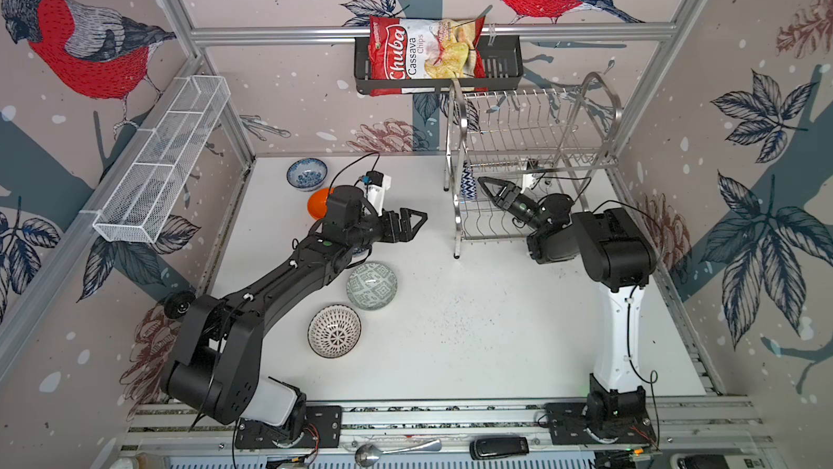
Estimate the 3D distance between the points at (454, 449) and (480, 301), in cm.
30.8
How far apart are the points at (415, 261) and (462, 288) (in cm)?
13.8
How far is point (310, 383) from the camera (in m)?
0.808
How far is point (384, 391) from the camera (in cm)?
79.4
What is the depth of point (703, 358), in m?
0.871
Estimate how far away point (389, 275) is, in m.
0.916
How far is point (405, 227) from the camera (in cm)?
75.4
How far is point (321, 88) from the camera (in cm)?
111.4
